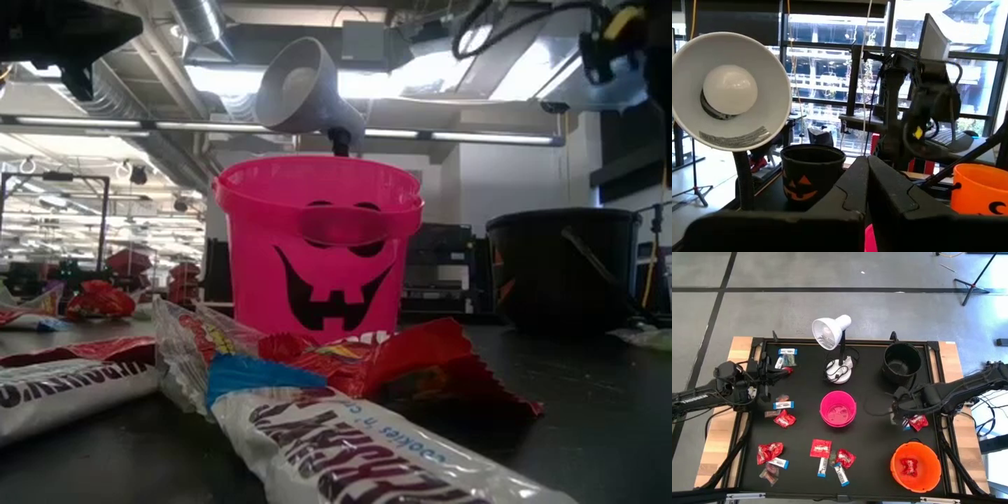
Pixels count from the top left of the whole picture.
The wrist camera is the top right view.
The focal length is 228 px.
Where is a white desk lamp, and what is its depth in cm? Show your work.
Position in the image: (727, 91)
Edges: (699, 141), (786, 74)
Size in pixels = sqrt((786 - 699)**2 + (141 - 74)**2) = 110 px
Real size ~ 12.3 cm
Depth = focal length * real size / size in pixels = 228 * 12.3 / 110 = 25.5 cm
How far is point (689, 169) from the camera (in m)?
2.735
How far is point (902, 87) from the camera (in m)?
0.819
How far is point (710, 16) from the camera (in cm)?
320.5
